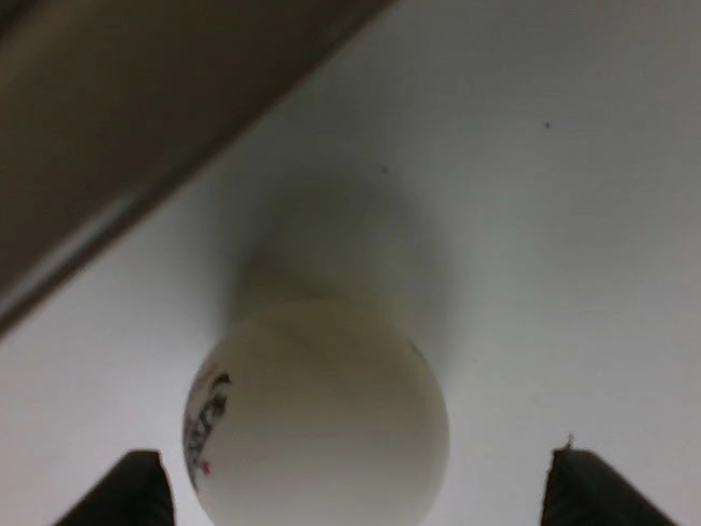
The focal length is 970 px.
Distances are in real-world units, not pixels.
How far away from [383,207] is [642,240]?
0.042 metres

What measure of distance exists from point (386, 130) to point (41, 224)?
9.2cm

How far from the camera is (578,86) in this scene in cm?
15.2

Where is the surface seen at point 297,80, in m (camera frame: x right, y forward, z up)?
(-0.004, 0.065, 0.012)

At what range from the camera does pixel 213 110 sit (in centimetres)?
6.5

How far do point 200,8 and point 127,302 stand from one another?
4.09 inches

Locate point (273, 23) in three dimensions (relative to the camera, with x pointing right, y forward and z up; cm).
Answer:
(-0.5, 6.3, 1.5)

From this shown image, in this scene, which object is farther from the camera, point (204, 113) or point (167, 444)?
point (167, 444)

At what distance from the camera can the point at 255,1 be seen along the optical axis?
62 millimetres

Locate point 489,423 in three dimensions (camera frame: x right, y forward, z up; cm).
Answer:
(2.3, 16.4, -2.7)

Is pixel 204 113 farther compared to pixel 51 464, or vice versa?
pixel 51 464

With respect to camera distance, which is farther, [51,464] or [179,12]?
[51,464]

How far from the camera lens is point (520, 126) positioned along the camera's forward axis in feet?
0.502

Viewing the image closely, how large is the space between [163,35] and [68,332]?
4.24 inches

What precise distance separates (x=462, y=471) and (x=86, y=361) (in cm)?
6.6

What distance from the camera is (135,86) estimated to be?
0.064 m

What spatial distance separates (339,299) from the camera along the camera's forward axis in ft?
0.523

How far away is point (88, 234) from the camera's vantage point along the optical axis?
6.7 centimetres

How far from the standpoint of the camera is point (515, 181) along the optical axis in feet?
0.508

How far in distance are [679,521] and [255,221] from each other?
89 mm

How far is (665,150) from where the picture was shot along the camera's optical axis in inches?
6.05
